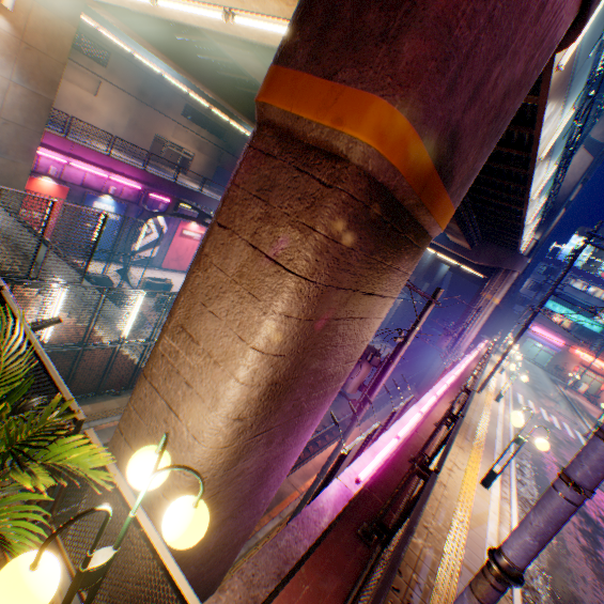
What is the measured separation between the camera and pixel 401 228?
3851 mm

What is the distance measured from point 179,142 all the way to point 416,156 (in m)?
49.8

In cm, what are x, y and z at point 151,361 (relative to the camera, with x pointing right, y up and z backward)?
(-170, -67, -390)

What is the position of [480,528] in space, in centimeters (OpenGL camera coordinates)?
(381, -482, -747)

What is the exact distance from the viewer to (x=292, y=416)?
458 centimetres

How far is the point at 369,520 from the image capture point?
4.58 metres

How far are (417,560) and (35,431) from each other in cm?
606

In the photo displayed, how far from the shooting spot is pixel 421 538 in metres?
6.31

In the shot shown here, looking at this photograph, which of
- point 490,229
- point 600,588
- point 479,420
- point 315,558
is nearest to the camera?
point 315,558

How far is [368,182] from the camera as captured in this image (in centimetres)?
284

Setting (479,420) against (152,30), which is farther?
(152,30)

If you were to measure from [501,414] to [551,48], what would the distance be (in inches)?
651

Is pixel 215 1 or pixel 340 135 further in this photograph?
pixel 215 1

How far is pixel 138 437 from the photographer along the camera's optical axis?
3958mm

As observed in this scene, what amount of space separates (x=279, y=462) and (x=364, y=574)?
1.99m

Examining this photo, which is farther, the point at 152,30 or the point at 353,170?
the point at 152,30

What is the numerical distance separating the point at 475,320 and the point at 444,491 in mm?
25688

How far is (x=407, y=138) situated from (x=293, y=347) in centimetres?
215

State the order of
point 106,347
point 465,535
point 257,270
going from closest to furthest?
point 257,270
point 465,535
point 106,347

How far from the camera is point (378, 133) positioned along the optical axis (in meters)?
2.60

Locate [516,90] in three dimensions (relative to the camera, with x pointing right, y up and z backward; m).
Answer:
(2.62, 2.58, -4.06)

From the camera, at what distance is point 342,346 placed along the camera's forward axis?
15.0 feet

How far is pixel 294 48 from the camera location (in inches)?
114
